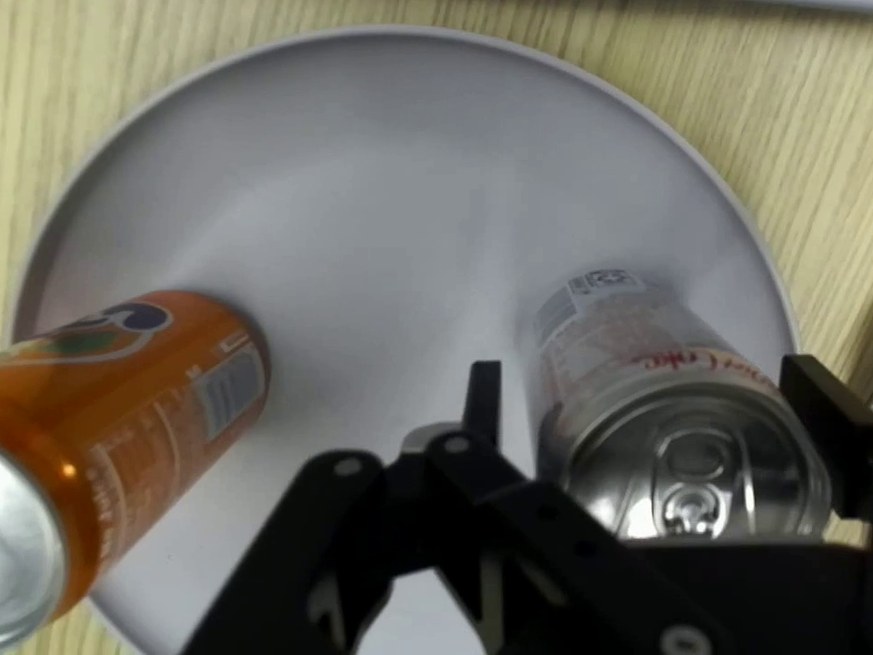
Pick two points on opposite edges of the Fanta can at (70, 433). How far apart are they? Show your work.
Physical span ≈ 5.6 cm
Edges: (32, 340), (121, 556)
Span in pixels = √((121 − 32)² + (556 − 340)²) = 234 px
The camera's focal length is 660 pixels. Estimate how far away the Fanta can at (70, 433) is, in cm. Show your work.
Distance from the camera = focal length × physical span / span in pixels = 660 × 5.6 / 234 = 15.8 cm
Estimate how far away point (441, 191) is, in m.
0.213
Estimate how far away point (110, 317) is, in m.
0.181
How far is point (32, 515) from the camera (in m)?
0.127
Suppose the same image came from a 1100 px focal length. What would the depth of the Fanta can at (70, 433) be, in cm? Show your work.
Distance from the camera = focal length × physical span / span in pixels = 1100 × 5.6 / 234 = 26.3 cm
